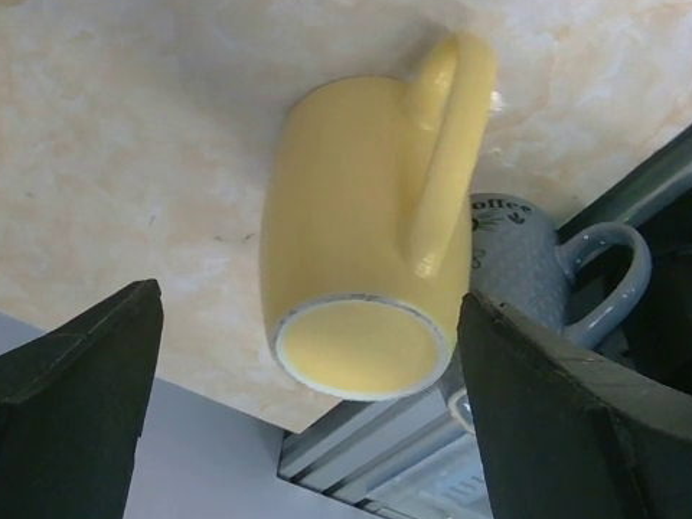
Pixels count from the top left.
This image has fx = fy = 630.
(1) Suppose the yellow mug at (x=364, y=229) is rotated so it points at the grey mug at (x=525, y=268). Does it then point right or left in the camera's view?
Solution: right
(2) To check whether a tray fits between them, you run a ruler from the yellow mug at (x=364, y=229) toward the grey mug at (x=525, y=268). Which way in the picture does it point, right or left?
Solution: right
